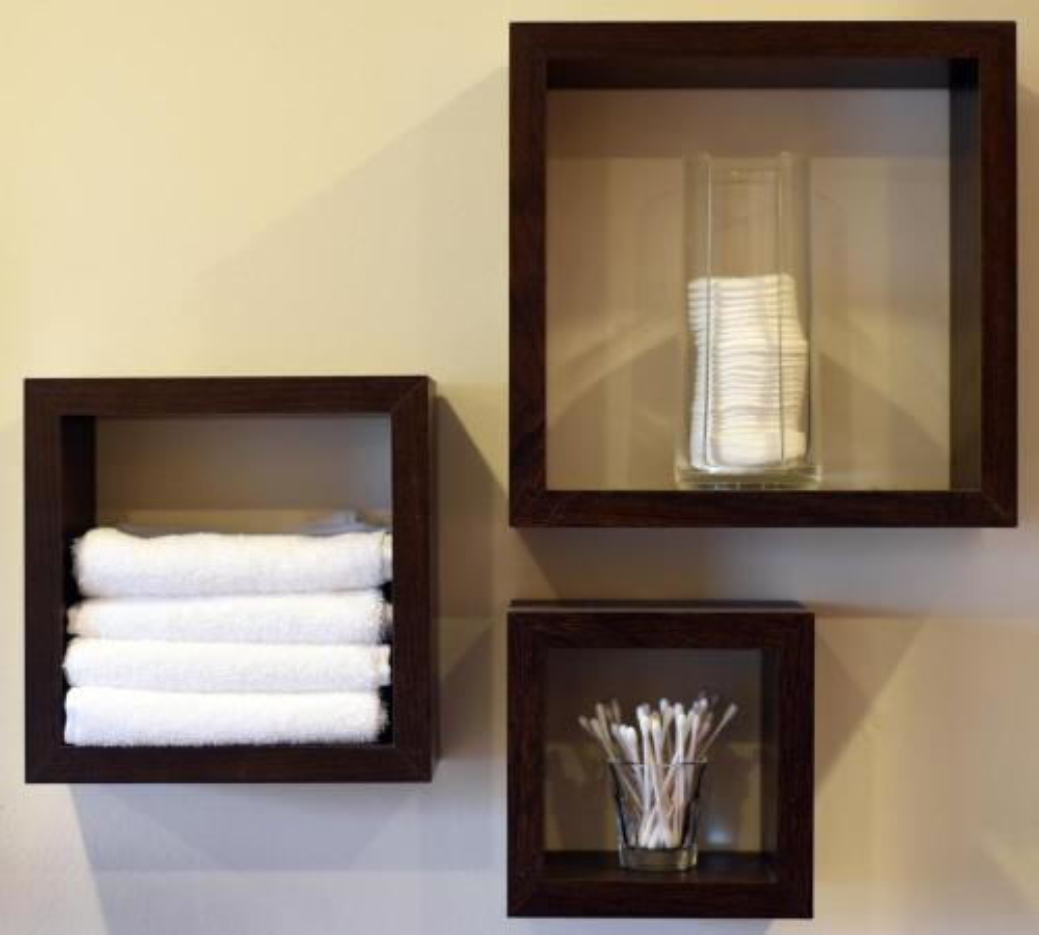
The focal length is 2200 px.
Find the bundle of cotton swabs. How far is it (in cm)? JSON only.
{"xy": [659, 759], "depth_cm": 112.3}
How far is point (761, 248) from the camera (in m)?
1.124
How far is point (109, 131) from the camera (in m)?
1.186
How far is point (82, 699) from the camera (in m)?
1.111
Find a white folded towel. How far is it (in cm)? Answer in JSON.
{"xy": [223, 665], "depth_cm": 111.0}
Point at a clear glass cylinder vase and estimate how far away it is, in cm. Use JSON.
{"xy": [747, 329], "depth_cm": 110.7}
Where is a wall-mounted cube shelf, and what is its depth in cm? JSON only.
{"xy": [634, 239], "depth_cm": 117.7}
